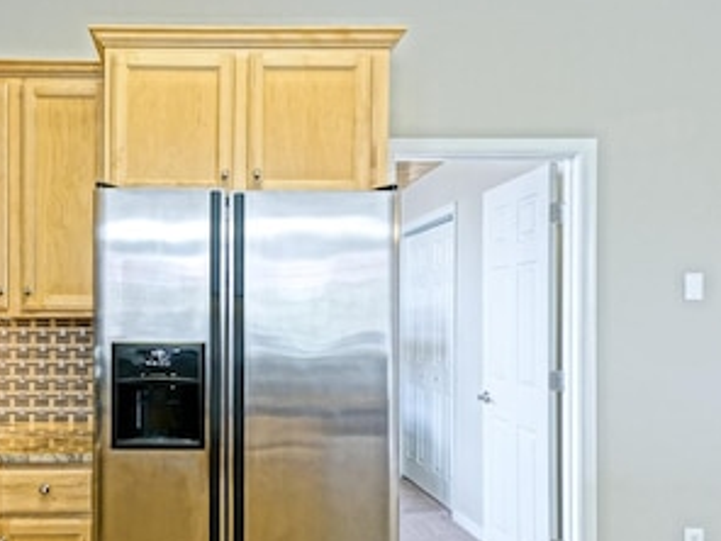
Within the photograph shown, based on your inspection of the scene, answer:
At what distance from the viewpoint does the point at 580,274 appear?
138 inches

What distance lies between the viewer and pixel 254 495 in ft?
7.42

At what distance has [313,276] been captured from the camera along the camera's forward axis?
7.64 feet

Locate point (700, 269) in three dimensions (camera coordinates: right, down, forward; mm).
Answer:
(1343, 12, 3557)

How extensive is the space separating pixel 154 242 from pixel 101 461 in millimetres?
667

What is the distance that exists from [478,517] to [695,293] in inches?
85.2

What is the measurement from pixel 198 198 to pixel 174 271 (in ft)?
0.74

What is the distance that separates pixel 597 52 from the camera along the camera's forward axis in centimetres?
356

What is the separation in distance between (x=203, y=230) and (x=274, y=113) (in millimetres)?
672

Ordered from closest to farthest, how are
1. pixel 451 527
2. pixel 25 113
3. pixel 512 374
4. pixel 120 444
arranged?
pixel 120 444, pixel 25 113, pixel 512 374, pixel 451 527

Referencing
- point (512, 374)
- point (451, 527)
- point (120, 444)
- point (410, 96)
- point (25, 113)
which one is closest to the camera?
point (120, 444)

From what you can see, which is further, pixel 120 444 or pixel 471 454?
pixel 471 454

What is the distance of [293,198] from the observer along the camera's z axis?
7.69ft

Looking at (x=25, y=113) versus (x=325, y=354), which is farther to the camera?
(x=25, y=113)

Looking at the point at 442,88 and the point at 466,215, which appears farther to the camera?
the point at 466,215

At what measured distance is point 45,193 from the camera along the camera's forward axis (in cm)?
282

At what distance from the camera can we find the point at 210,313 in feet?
7.45

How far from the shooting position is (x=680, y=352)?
3524mm

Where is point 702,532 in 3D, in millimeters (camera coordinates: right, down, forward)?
(1362, 1081, 3471)

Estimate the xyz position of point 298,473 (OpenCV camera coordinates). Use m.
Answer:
(-0.19, 0.60, 2.30)

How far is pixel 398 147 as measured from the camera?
3.32 m

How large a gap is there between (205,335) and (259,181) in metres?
0.71

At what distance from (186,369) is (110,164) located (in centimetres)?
85
